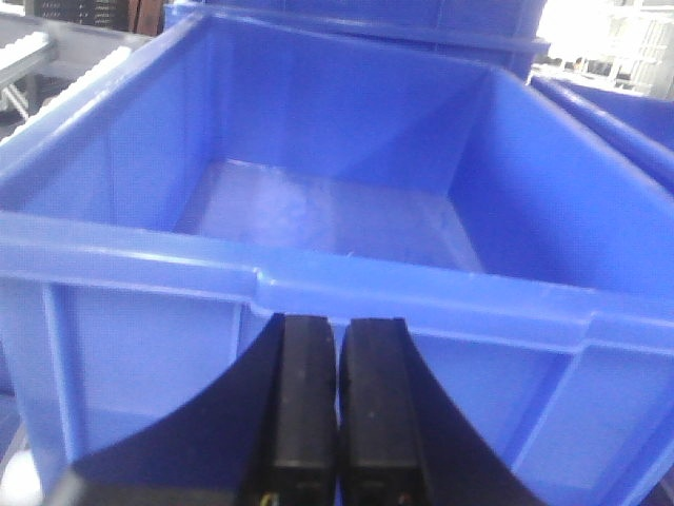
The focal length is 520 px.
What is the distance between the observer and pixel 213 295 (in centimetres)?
18.8

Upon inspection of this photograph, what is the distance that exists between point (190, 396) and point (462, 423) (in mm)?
174

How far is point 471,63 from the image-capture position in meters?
0.59

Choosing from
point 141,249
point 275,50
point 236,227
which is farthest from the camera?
point 275,50

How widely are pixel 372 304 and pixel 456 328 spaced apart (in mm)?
33

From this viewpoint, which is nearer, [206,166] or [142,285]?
[142,285]

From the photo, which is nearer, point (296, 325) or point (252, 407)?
point (252, 407)

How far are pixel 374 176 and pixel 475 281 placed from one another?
0.46 metres

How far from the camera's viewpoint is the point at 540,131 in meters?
0.45

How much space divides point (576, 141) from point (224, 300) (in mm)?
318

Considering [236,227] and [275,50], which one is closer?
[236,227]

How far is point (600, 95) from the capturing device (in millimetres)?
636

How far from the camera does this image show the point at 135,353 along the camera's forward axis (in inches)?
8.59

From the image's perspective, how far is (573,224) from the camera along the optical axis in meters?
0.38

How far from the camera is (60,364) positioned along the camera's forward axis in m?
0.21

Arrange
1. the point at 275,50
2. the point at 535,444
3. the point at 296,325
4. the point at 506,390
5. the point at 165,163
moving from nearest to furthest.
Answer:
the point at 296,325 < the point at 506,390 < the point at 535,444 < the point at 165,163 < the point at 275,50

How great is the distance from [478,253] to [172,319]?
0.40m

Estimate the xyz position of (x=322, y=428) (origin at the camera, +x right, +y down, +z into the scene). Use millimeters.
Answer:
(0, 31, 84)

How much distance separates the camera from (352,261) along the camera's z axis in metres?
0.20

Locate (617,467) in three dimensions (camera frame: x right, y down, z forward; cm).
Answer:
(14.9, 12.0, 26.8)

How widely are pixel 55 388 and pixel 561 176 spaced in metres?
0.37

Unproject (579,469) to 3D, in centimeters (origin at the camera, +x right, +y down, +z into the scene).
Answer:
(12.9, 12.0, 26.7)

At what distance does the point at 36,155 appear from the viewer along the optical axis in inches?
8.96
